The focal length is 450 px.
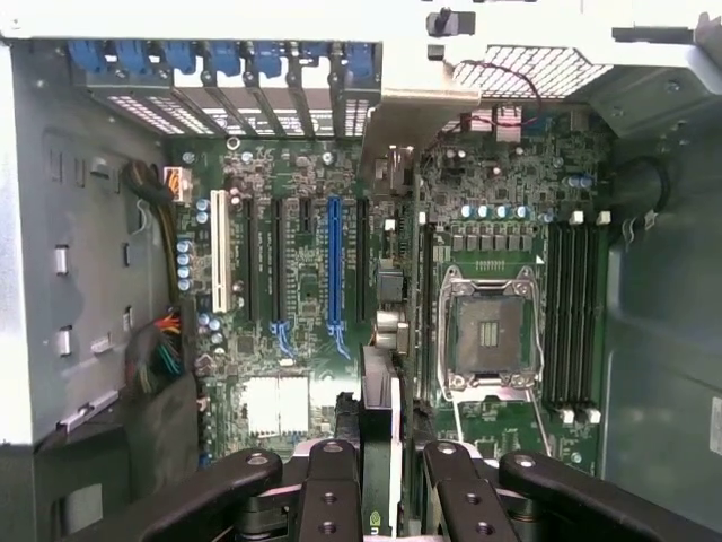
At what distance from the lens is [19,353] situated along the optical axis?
18.2cm

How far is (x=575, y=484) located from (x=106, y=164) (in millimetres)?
262

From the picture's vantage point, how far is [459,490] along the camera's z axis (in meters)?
0.086

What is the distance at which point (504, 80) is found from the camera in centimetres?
24.5

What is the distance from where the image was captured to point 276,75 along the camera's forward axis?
0.686ft

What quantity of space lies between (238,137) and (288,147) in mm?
36

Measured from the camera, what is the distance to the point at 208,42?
198 mm

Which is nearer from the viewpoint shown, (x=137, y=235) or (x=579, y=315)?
(x=137, y=235)

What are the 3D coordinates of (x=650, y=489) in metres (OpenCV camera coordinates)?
(0.190, 0.139, 0.287)

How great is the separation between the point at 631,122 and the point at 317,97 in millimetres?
187

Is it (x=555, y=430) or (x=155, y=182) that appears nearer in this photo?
(x=155, y=182)

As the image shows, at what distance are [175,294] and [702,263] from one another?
335 millimetres

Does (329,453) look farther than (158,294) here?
No

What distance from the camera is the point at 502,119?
0.296m

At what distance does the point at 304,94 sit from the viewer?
227 mm

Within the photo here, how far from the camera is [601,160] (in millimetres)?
330

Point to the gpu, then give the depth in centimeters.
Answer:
[379, 407], 12.6 centimeters

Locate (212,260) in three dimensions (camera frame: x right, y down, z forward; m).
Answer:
(-0.104, -0.011, 0.313)
